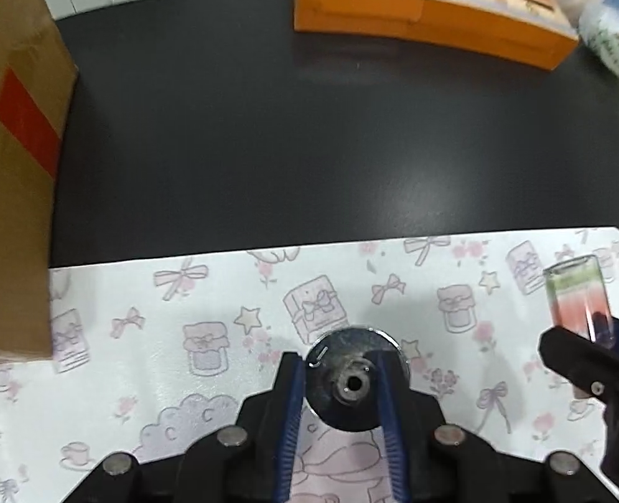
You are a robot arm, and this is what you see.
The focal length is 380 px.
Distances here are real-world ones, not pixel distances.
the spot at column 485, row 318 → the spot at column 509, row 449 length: 4.4 inches
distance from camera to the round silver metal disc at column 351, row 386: 5.1 inches
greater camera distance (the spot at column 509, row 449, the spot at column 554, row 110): the spot at column 554, row 110
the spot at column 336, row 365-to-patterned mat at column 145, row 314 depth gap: 5.0 inches
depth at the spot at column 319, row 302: 10.6 inches
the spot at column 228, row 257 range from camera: 10.8 inches
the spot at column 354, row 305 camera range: 10.7 inches
